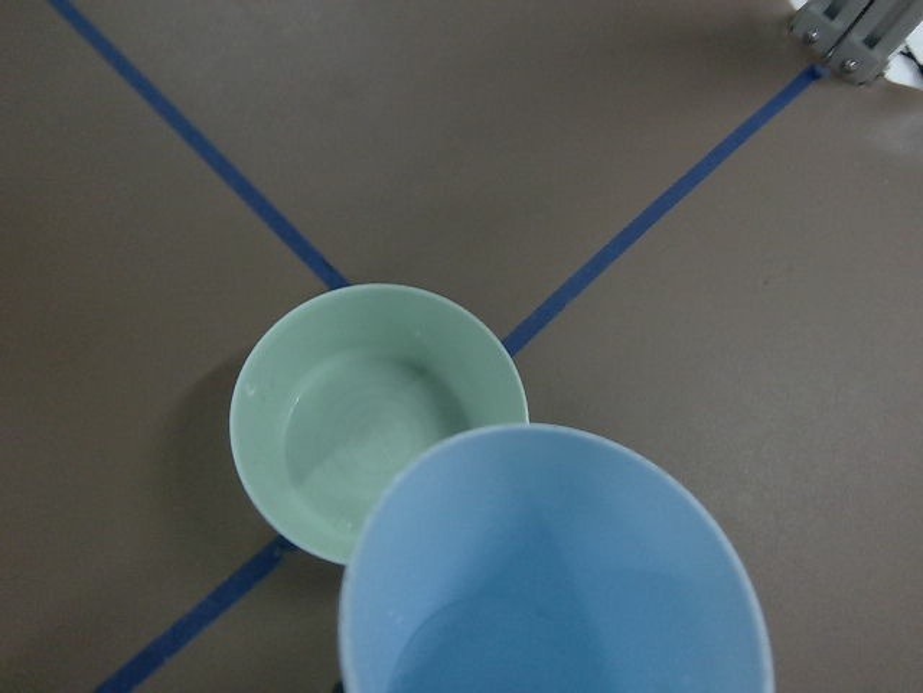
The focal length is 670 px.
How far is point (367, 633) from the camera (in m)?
0.12
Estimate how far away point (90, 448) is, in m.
0.28
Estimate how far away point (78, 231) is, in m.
0.32
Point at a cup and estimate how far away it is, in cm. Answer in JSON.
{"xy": [372, 371], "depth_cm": 31.0}
